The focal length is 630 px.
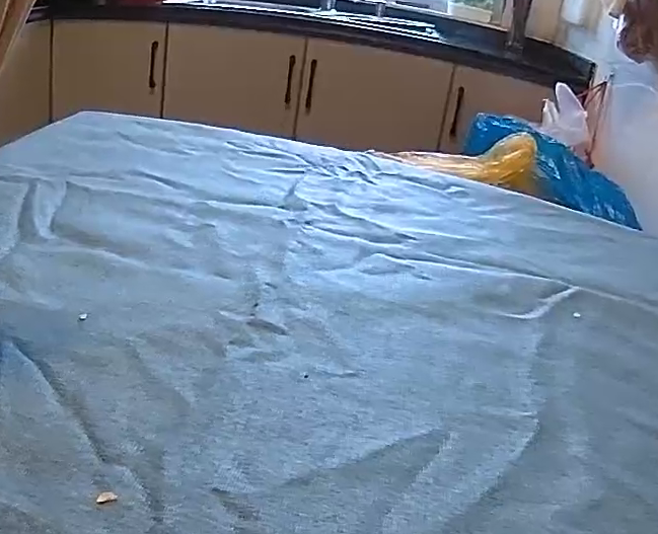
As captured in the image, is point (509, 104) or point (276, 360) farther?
point (509, 104)

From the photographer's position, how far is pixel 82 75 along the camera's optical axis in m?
1.603

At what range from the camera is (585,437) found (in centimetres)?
29.4

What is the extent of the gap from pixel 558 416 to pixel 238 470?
0.173m

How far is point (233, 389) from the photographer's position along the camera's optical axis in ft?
0.918

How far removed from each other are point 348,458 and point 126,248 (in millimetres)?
214

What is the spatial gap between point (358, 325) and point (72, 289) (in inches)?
6.48

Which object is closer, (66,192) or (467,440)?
(467,440)

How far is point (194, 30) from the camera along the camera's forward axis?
151.5cm

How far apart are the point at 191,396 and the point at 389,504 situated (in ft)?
0.330

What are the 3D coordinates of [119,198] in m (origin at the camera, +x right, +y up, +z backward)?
(-0.159, 0.056, -0.457)

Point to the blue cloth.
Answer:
[356,395]

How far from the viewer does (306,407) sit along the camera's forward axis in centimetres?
27.8

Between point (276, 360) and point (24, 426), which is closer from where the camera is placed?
point (24, 426)

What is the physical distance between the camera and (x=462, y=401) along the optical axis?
303 millimetres

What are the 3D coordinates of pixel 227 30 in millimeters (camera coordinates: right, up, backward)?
(-249, 613, -1505)

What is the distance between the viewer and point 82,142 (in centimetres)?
56.8

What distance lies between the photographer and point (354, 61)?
4.892ft
